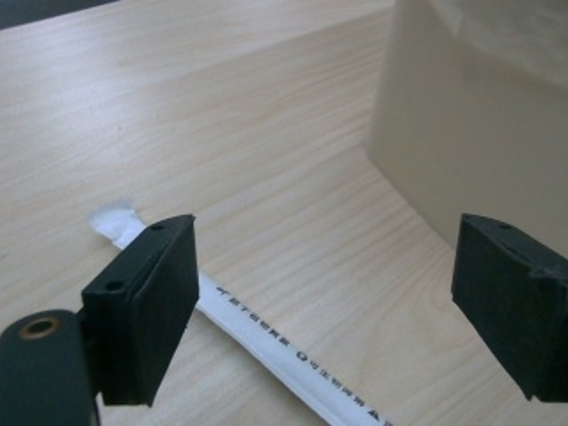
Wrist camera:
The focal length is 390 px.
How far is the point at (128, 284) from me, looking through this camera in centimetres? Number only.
6.8

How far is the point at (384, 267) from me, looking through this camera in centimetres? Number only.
19.7

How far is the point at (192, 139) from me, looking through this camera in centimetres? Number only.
24.2

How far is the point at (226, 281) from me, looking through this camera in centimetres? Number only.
19.1

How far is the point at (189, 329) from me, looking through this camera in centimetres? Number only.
17.8

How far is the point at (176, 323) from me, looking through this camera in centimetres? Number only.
8.6

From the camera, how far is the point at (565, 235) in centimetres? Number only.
14.4

